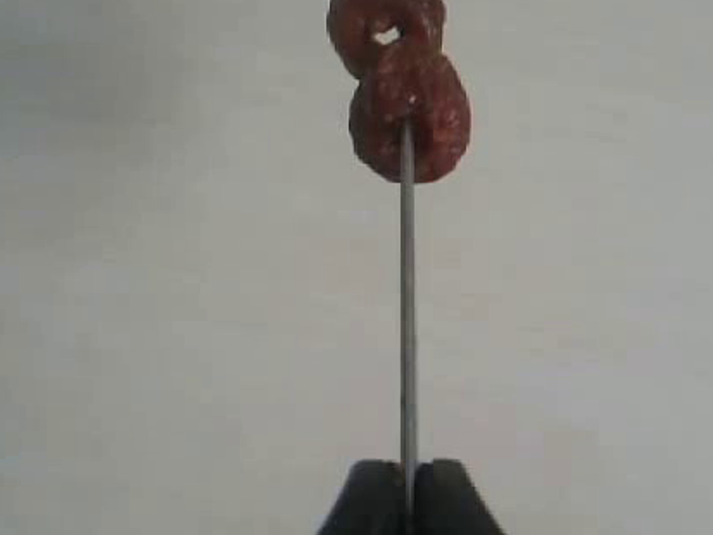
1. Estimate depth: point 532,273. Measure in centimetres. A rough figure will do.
I'd say 25cm.
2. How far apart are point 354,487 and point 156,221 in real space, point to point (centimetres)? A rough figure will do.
About 17cm, straight-line.
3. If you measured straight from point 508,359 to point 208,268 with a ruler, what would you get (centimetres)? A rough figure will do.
Approximately 9cm.
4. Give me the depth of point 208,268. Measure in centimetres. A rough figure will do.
25cm from the camera.
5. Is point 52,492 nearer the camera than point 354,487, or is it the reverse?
The nearer one is point 354,487.
